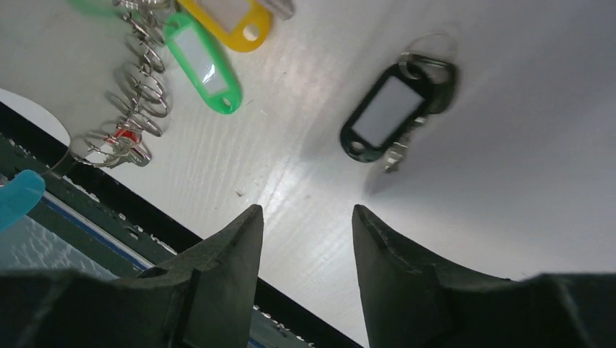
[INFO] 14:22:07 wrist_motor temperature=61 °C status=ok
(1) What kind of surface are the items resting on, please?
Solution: A pale, smooth tabletop
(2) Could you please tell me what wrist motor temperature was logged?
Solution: The logged wrist motor temperature was 61 °C.
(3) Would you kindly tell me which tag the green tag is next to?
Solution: The green tag is next to the yellow tag.
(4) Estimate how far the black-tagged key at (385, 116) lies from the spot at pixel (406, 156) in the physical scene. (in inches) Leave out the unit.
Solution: 0.8
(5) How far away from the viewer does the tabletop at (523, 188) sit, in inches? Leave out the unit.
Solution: 4.8
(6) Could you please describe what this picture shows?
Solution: A two-fingered black gripper is held above a pale surface with a black-tagged key, green and yellow tags, and a coiled metallic item with a blue part near the left edge.
